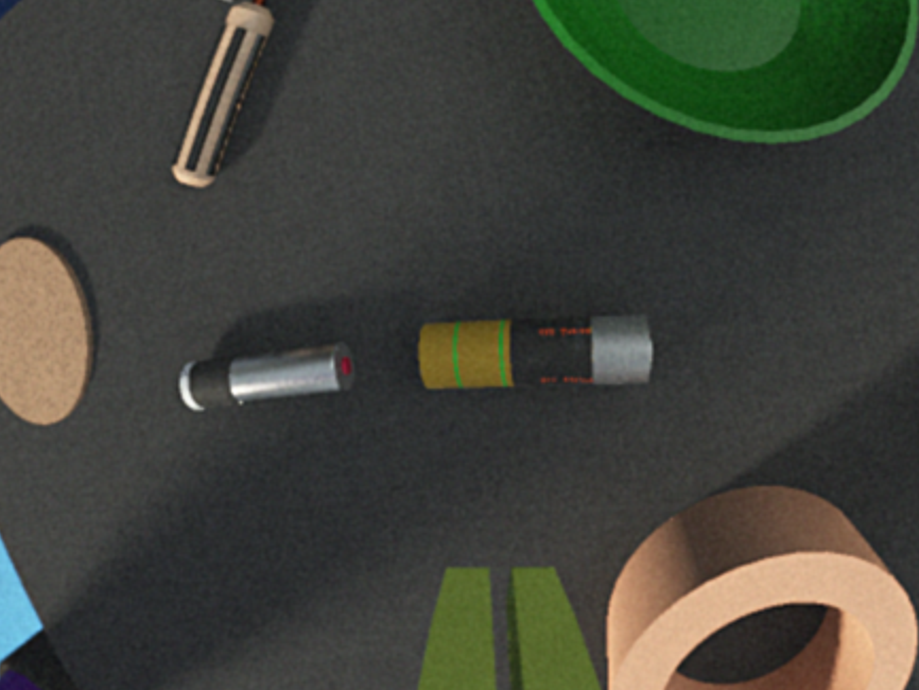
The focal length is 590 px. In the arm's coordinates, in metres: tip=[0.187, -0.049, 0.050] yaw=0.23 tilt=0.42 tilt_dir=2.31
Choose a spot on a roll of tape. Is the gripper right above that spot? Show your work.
Roll of tape: pixel (722, 582)
Where the gripper would land: (537, 420)
Gap right in the image: about 0.060 m
Gap up in the image: about -0.029 m
Image right, in the arm's axes = (cos(yaw), sin(yaw)) = (cos(0.23), sin(0.23)) = (0.974, 0.228)
Image up, in the arm's axes = (-sin(yaw), cos(yaw)) = (-0.228, 0.974)
Move = gap right * image right + gap up * image up = 0.060 * (0.974, 0.228) + (-0.029) * (-0.228, 0.974) = (0.065, -0.015) m
Target = tip + move = (0.187, -0.049) + (0.065, -0.015) = (0.252, -0.064) m
Distance to move = sqrt(0.065^2 + (-0.015)^2) = 0.067 m
Lined up (within 0.02 m)? 0.067 >= 0.02, so no
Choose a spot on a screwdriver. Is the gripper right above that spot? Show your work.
Screwdriver: pixel (232, 71)
Where the gripper would land: (537, 420)
Gap right in the image: about -0.103 m
Gap up in the image: about 0.124 m
Image right, in the arm's axes = (cos(yaw), sin(yaw)) = (cos(0.23), sin(0.23)) = (0.974, 0.228)
Image up, in the arm's axes = (-sin(yaw), cos(yaw)) = (-0.228, 0.974)
Move = gap right * image right + gap up * image up = -0.103 * (0.974, 0.228) + 0.124 * (-0.228, 0.974) = (-0.129, 0.097) m
Target = tip + move = (0.187, -0.049) + (-0.129, 0.097) = (0.058, 0.048) m
Distance to move = sqrt((-0.129)^2 + 0.097^2) = 0.161 m
Lined up (within 0.02 m)? 0.161 >= 0.02, so no
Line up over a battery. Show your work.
Battery: pixel (535, 351)
Where the gripper would land: (537, 420)
Gap right in the image: about 0.000 m
Gap up in the image: about 0.028 m
Image right, in the arm's axes = (cos(yaw), sin(yaw)) = (cos(0.23), sin(0.23)) = (0.974, 0.228)
Image up, in the arm's axes = (-sin(yaw), cos(yaw)) = (-0.228, 0.974)
Move = gap right * image right + gap up * image up = 0.000 * (0.974, 0.228) + 0.028 * (-0.228, 0.974) = (-0.006, 0.027) m
Target = tip + move = (0.187, -0.049) + (-0.006, 0.027) = (0.181, -0.022) m
Distance to move = sqrt((-0.006)^2 + 0.027^2) = 0.028 m
Lined up already (within 0.02 m)? 0.028 >= 0.02, so no
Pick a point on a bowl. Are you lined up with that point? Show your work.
Bowl: pixel (729, 7)
Where the gripper would land: (537, 420)
Gap right in the image: about 0.062 m
Gap up in the image: about 0.143 m
Image right, in the arm's axes = (cos(yaw), sin(yaw)) = (cos(0.23), sin(0.23)) = (0.974, 0.228)
Image up, in the arm's axes = (-sin(yaw), cos(yaw)) = (-0.228, 0.974)
Move = gap right * image right + gap up * image up = 0.062 * (0.974, 0.228) + 0.143 * (-0.228, 0.974) = (0.028, 0.153) m
Target = tip + move = (0.187, -0.049) + (0.028, 0.153) = (0.215, 0.104) m
Distance to move = sqrt(0.028^2 + 0.153^2) = 0.156 m
Lined up (within 0.02 m)? 0.156 >= 0.02, so no
